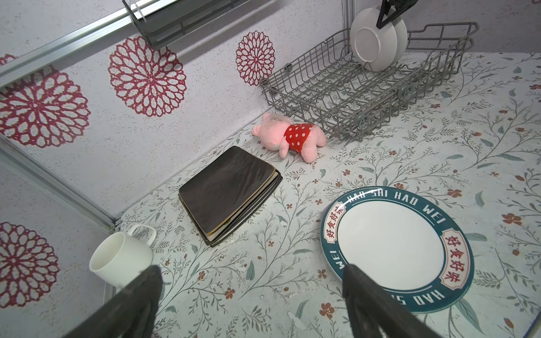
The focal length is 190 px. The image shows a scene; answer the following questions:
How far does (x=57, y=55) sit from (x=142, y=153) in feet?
0.971

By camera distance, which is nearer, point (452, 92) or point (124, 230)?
point (452, 92)

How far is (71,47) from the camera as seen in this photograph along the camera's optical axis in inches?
17.68

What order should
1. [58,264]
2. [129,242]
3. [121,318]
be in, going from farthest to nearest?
[58,264], [129,242], [121,318]

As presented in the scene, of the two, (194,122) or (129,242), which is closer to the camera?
(129,242)

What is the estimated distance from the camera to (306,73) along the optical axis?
81.0cm

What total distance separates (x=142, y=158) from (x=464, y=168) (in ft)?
2.696

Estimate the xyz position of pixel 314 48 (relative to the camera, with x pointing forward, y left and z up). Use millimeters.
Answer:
(803, -255, 476)

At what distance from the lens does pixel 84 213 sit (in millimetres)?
598

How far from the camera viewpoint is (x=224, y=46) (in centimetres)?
64.0

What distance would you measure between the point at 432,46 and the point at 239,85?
0.665 metres

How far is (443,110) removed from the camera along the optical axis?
1.444ft

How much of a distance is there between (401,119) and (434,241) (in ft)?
1.028

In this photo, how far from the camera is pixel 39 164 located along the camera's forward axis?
20.43 inches

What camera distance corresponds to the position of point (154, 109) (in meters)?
0.612

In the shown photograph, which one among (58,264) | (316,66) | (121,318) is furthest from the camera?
(316,66)

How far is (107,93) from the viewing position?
1.763ft

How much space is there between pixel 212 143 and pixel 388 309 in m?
0.738

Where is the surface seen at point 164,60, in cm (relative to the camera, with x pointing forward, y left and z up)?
(57.4, 27.1, 30.5)

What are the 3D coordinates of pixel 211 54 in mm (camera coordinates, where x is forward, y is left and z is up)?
(632, 142, 353)

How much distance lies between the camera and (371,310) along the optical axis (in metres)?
0.071

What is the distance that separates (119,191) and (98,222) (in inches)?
4.45

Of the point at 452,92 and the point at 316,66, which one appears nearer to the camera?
the point at 452,92
